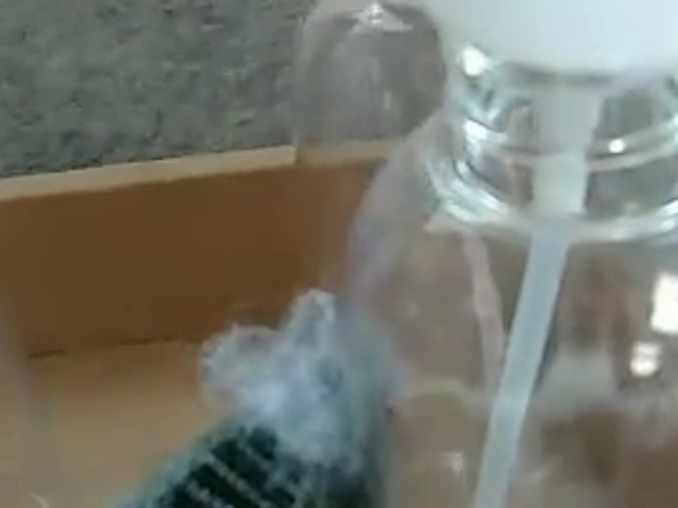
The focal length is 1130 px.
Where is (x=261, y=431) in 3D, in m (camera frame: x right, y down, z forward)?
(-0.008, 0.017, 0.113)

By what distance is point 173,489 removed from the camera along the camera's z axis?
10.6cm

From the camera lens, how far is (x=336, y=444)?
0.369ft

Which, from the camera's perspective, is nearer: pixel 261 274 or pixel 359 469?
pixel 359 469

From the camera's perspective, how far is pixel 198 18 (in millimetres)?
323

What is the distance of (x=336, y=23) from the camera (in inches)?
5.59

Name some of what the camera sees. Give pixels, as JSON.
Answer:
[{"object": "clear bottle", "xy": [599, 339]}]

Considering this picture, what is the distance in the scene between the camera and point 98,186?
0.205 metres

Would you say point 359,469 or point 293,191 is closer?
point 359,469

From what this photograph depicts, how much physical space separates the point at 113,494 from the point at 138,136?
0.110 metres

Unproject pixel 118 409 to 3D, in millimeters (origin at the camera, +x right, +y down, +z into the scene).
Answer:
(-41, 29, 215)

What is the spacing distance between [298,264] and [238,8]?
5.09 inches

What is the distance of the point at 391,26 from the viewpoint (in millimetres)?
135

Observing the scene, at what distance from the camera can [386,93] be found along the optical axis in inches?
5.40

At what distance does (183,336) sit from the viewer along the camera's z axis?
0.227 metres

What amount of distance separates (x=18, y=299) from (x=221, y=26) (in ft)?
0.434

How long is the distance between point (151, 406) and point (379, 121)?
97 mm
